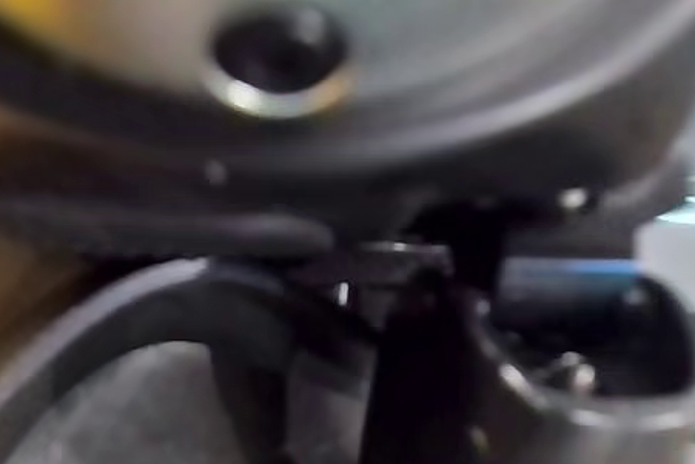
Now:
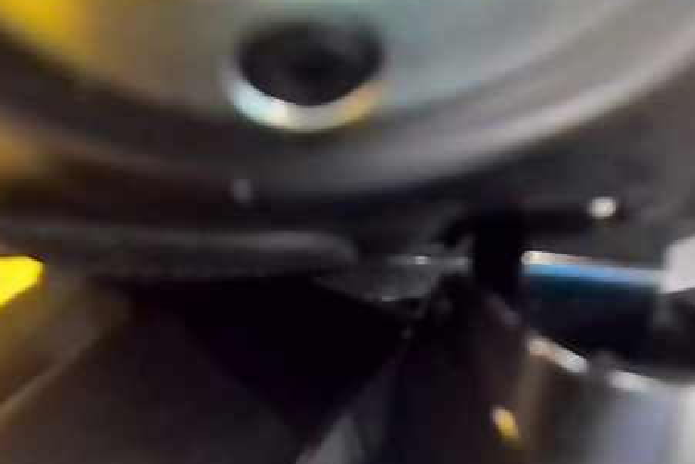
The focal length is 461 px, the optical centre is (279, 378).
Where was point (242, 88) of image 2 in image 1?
moved
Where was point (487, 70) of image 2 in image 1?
moved
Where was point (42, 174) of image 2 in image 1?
on the gripper
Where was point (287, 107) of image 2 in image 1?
moved
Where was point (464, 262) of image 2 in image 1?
on the gripper
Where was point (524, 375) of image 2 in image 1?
moved
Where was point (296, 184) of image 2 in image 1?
moved
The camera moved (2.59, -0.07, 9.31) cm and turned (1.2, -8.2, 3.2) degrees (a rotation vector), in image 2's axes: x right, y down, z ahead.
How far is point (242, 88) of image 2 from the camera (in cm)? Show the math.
Same point in image 1: it moved, so can't triangulate
Estimated depth ~ 4.3 cm
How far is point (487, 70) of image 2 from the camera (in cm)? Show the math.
Same point in image 1: it moved, so can't triangulate
Estimated depth ~ 4.0 cm
